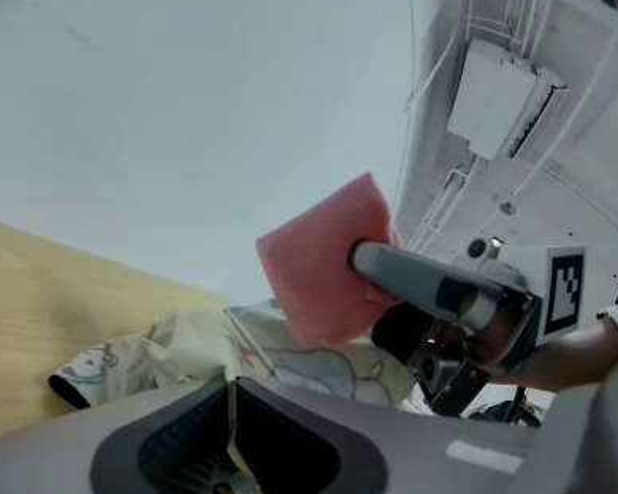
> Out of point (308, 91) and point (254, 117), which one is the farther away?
Of the two, point (308, 91) and point (254, 117), the farther is point (308, 91).
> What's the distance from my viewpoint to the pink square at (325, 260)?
The pink square at (325, 260) sits 175 millimeters from the camera.
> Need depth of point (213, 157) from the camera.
Along the camera's viewing axis, point (213, 157) is 408 millimeters out.
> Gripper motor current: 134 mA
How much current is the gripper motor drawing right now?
134 mA
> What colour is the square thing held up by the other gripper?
pink
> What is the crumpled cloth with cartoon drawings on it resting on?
a light wooden surface
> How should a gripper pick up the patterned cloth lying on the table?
pinch a raised fold gently
